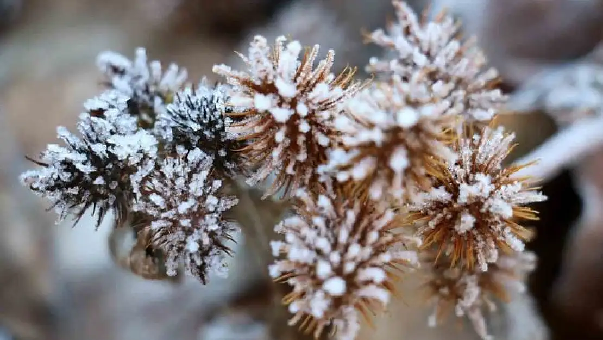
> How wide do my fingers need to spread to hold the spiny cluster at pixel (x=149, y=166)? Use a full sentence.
The width across the spiny cluster at pixel (x=149, y=166) works out to 27 mm.
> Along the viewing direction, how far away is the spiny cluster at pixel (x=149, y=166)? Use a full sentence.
The spiny cluster at pixel (x=149, y=166) lies at roughly 86 mm from the camera.
